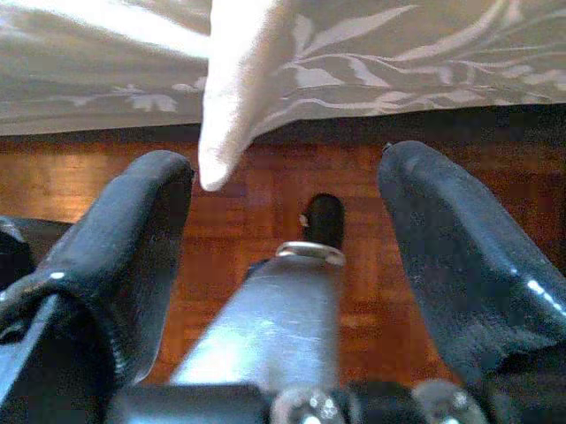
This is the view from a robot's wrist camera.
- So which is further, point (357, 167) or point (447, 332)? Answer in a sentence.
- Of point (357, 167) and point (447, 332), the more remote from the camera is point (357, 167).
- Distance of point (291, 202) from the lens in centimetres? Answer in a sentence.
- Point (291, 202) sits 67.4 cm from the camera.
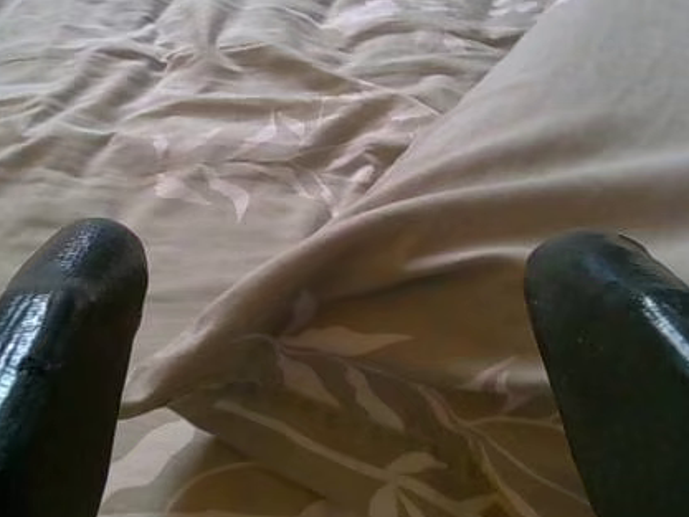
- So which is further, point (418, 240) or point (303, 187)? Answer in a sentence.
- Of point (418, 240) and point (303, 187), the more remote from the camera is point (303, 187).
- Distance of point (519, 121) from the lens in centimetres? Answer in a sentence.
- Point (519, 121) sits 28.2 cm from the camera.
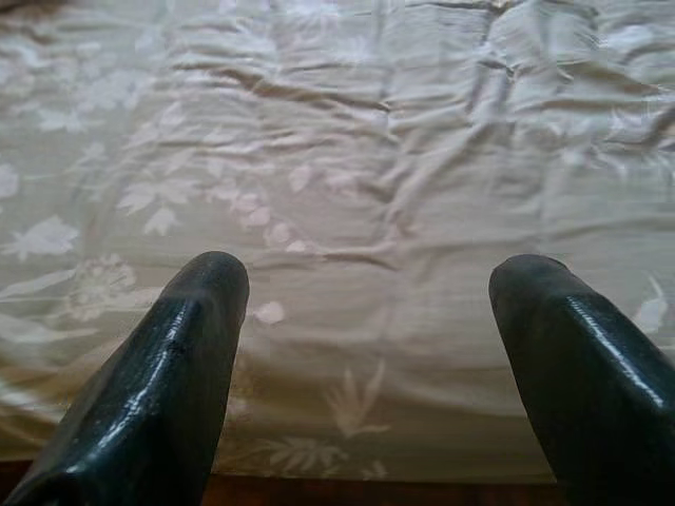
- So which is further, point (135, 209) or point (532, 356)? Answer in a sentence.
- Of point (135, 209) and point (532, 356), the more remote from the camera is point (135, 209).
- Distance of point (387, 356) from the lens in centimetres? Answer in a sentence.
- Point (387, 356) sits 32.6 cm from the camera.
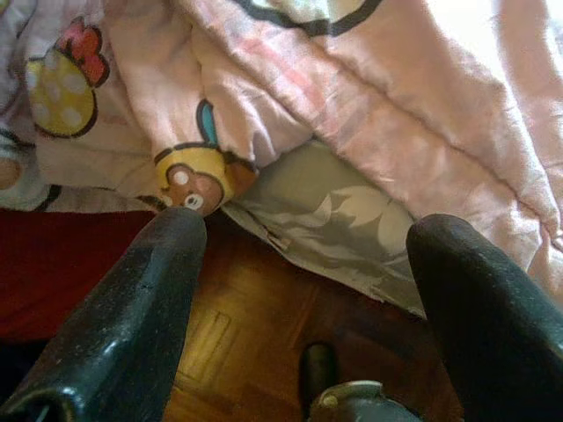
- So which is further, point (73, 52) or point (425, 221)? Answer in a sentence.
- Of point (73, 52) and point (425, 221), the more remote from the camera is point (73, 52).
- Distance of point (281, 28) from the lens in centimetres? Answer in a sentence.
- Point (281, 28) sits 24.1 cm from the camera.
